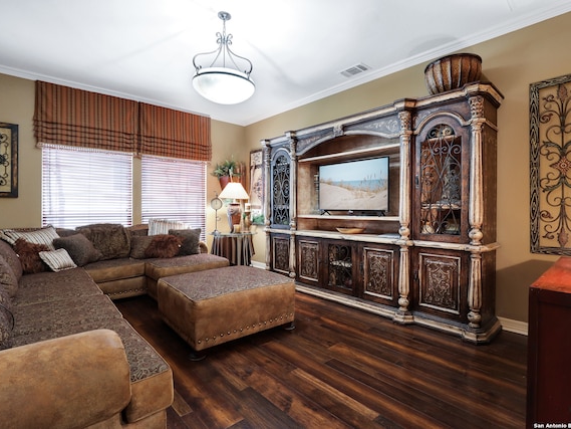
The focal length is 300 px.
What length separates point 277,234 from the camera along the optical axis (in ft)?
14.7

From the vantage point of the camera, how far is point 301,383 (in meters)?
1.95

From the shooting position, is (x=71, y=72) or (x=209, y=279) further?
(x=71, y=72)

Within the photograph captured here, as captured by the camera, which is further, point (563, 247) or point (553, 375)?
point (563, 247)

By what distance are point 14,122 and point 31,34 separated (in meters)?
1.35

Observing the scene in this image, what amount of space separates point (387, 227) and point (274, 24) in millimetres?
2484

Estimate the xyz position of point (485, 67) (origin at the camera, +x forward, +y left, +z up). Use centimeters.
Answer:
(283, -192, 141)

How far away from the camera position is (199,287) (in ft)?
8.33

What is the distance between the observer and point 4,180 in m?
3.81

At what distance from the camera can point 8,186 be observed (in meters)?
3.83

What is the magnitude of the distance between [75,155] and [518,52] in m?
5.29

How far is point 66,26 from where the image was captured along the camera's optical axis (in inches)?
113

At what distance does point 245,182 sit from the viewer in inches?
229

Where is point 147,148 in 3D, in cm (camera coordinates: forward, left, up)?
(478, 213, 102)

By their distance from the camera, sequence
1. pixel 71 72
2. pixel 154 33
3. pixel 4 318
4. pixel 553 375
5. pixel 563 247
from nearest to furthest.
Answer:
1. pixel 553 375
2. pixel 4 318
3. pixel 563 247
4. pixel 154 33
5. pixel 71 72

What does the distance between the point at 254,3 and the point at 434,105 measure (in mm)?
1793

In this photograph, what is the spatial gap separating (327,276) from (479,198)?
1887 mm

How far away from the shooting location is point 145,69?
12.2 feet

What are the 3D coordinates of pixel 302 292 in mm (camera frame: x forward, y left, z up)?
(3984, -230, -1030)

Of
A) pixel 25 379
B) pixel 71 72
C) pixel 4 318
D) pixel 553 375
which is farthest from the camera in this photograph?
pixel 71 72

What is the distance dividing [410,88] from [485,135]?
1174 mm

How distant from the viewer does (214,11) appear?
2.58m

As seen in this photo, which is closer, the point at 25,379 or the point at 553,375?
the point at 25,379
